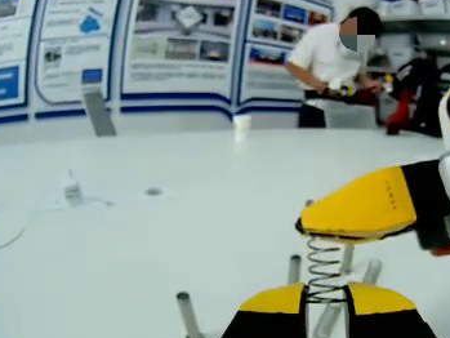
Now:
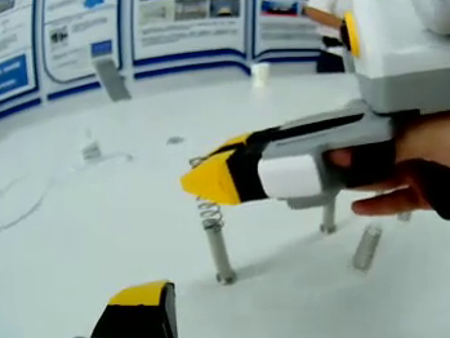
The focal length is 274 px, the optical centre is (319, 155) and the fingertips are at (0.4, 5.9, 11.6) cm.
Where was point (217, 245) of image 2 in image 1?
[186, 310]
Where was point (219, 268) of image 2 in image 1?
[189, 331]
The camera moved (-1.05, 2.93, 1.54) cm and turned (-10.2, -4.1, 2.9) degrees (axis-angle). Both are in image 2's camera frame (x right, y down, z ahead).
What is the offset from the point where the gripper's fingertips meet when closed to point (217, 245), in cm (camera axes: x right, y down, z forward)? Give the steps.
Match in image 1: (186, 310)
Lens distortion: too large to triangulate
Estimated depth ≈ 18.0 cm
Right of the camera ≈ -7.4 cm
Down from the camera ≈ 6.5 cm
Offset = (right, down, depth) - fingertips = (-7.4, 6.5, 18.0) - (0.4, 5.9, 11.6) = (-7.8, 0.6, 6.4) cm
Is that point where the fingertips would close? no
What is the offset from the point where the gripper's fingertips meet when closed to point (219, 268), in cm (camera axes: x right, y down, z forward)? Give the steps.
Match in image 1: (189, 331)
Lens distortion: too large to triangulate
Estimated depth ≈ 18.9 cm
Right of the camera ≈ -7.7 cm
Down from the camera ≈ 8.8 cm
Offset = (right, down, depth) - fingertips = (-7.7, 8.8, 18.9) - (0.4, 5.9, 11.6) = (-8.1, 2.9, 7.3) cm
Is that point where the fingertips would close? no
